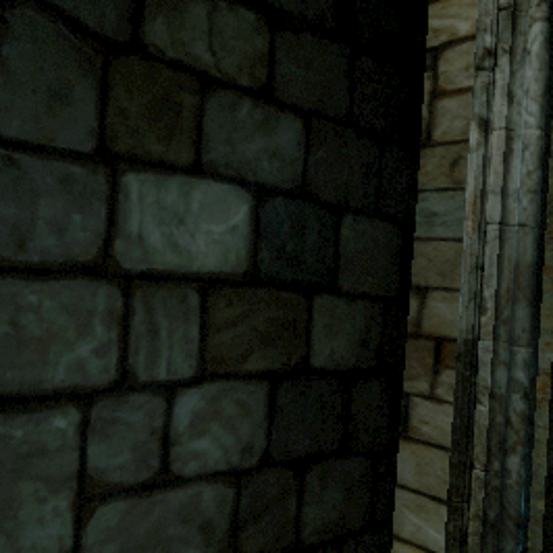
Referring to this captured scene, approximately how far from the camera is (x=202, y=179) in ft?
7.84

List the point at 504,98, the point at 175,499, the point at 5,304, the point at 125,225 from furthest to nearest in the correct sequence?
the point at 504,98, the point at 175,499, the point at 125,225, the point at 5,304

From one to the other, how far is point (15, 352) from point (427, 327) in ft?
5.95

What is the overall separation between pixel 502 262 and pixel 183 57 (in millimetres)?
1542

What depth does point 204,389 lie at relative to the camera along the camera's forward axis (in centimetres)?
245

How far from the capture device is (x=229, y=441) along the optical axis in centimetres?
253

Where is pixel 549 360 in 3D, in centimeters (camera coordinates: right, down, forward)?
(118, 36, 278)

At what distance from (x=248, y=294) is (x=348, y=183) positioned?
2.32ft

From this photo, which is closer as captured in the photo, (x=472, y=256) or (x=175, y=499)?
(x=175, y=499)

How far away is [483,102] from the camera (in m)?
2.80

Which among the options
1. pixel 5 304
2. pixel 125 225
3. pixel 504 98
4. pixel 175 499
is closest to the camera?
pixel 5 304

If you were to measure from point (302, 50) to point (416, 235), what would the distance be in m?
1.04

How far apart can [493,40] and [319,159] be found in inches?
37.3

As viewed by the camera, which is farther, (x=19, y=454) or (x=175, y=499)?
(x=175, y=499)

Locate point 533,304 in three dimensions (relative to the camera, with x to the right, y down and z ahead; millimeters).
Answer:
(1081, 113, 2703)

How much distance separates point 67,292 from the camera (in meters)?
2.11

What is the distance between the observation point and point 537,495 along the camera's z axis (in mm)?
2797

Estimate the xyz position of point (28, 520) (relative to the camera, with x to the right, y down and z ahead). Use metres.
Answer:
(-0.73, 0.72, 2.08)

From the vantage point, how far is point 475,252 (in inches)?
111

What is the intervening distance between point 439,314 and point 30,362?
1787 mm

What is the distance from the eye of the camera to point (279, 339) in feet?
8.72

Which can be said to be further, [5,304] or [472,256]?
[472,256]

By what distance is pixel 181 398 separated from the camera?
2.39 meters
